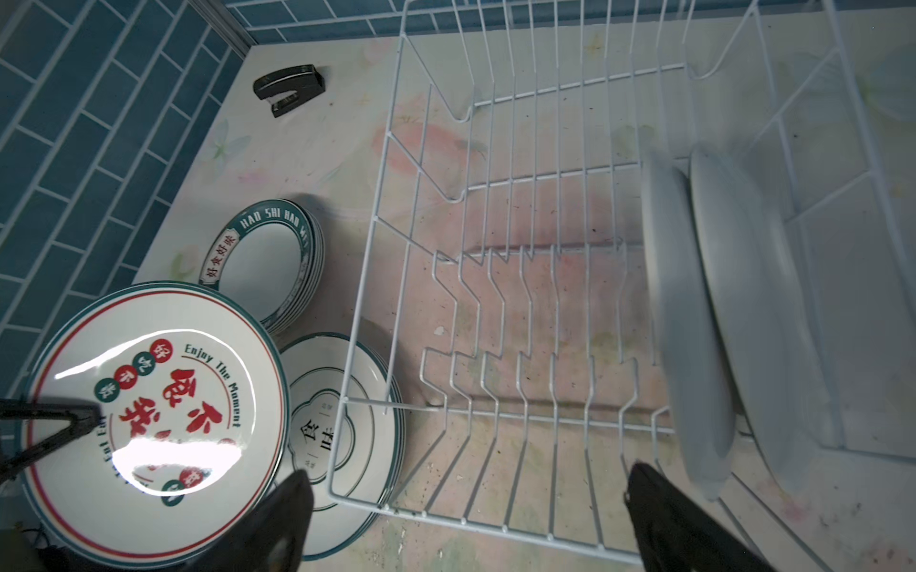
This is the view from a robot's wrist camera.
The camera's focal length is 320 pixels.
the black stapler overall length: 98mm
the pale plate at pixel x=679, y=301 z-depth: 137mm
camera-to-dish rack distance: 349mm
